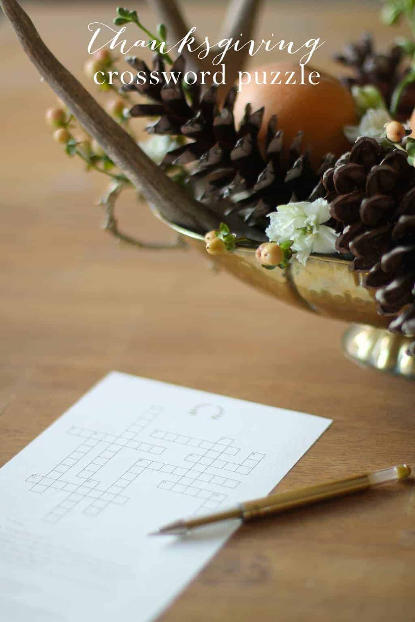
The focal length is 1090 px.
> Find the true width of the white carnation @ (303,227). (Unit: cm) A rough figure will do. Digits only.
4
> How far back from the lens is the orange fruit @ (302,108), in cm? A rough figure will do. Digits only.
70
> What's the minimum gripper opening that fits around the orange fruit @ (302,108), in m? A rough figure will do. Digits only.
0.08
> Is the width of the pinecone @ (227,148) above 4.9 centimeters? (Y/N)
Y
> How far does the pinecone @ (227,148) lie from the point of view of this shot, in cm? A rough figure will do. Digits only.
68
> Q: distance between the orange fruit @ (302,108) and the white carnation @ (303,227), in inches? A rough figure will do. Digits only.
4
